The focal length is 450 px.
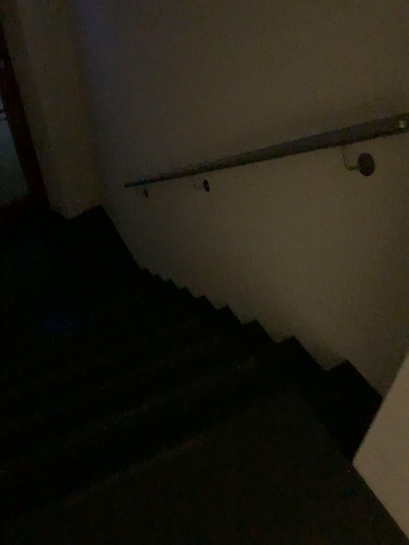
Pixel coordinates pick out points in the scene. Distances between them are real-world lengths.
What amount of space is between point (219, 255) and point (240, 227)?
346 millimetres

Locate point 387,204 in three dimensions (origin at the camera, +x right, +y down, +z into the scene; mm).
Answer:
(477, -162, 1174)

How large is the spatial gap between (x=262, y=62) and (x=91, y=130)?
3.10 metres

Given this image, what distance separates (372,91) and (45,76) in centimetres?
332

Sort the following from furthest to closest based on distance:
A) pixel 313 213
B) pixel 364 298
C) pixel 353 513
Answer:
1. pixel 313 213
2. pixel 364 298
3. pixel 353 513

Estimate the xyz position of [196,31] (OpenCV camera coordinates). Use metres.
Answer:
(-0.03, -0.94, 1.81)

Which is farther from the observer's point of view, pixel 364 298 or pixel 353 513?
pixel 364 298

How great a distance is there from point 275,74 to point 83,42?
2534mm

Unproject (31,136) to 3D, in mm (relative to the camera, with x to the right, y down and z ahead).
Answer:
(-1574, -1197, 4156)

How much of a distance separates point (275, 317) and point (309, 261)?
0.45 m

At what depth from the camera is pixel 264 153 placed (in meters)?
1.55

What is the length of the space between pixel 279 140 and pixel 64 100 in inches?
119

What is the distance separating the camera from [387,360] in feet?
4.44

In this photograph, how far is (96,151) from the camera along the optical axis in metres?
4.38

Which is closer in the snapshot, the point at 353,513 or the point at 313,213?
the point at 353,513

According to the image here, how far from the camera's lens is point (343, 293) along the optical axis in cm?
147

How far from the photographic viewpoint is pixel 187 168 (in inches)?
90.4

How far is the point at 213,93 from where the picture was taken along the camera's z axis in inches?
72.6

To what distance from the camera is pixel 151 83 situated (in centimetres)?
240

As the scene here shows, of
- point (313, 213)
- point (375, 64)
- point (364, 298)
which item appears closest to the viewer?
point (375, 64)

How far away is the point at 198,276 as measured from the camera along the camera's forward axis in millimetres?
2725

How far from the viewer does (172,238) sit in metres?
2.93
